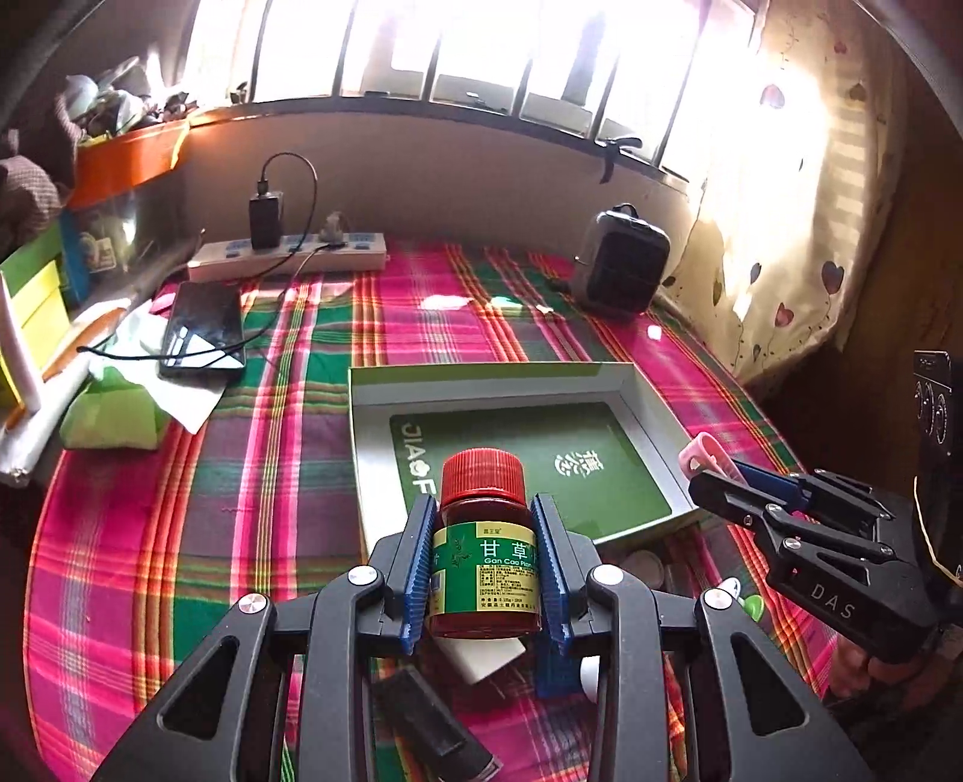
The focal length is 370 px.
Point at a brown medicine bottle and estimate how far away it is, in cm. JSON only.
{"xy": [483, 552], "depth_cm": 9.0}
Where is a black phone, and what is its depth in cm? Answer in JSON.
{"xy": [205, 313], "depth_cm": 26.4}
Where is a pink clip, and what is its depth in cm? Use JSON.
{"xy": [703, 455], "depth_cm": 16.2}
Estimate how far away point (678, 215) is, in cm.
57.3
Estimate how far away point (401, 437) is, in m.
0.242
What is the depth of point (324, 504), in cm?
19.6
